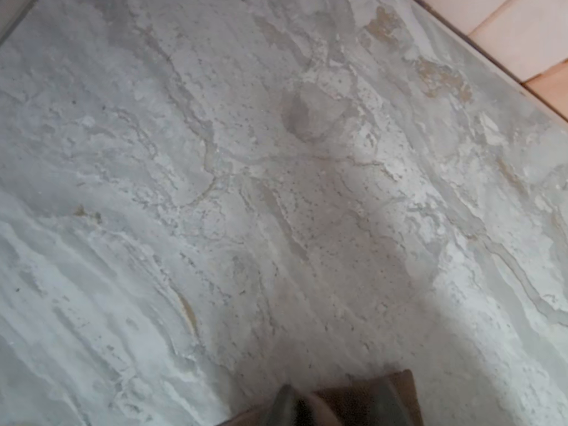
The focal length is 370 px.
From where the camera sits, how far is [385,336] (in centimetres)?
19.2

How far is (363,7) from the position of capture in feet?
0.637

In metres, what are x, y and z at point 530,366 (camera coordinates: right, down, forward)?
(0.141, 0.082, 0.201)

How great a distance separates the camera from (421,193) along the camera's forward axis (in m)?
0.196

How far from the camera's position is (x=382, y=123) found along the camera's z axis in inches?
7.64

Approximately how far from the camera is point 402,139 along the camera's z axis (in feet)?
0.640

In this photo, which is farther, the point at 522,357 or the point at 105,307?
the point at 522,357

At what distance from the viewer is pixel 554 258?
204 mm

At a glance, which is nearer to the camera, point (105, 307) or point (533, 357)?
point (105, 307)

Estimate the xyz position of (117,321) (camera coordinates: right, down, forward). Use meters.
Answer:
(-0.072, 0.044, 0.180)

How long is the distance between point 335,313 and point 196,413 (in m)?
0.075

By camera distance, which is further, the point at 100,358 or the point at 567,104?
the point at 567,104

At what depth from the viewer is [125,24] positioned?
0.182 metres

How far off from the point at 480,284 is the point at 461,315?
20 mm

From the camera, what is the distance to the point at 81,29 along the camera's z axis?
18.0 cm

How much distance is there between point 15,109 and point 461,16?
231mm

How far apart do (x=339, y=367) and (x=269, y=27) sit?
16.5cm

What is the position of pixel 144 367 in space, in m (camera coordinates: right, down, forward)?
(-0.060, 0.064, 0.181)

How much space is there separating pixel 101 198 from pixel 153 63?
0.207ft

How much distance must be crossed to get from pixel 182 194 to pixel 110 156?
0.115 feet

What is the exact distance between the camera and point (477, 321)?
0.198 meters
